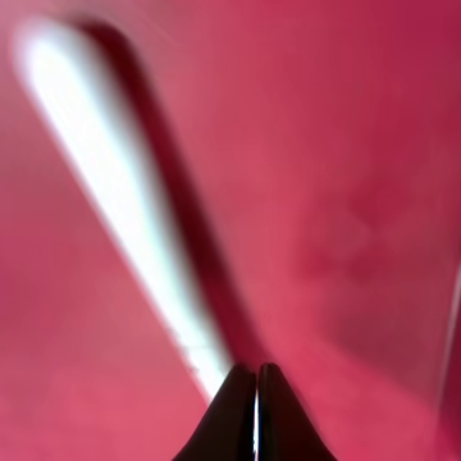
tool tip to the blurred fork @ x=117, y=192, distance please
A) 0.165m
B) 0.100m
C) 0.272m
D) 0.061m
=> D) 0.061m
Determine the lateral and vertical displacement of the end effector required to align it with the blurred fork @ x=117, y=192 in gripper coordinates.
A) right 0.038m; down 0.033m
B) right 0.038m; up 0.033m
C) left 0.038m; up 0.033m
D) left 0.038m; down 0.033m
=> C) left 0.038m; up 0.033m
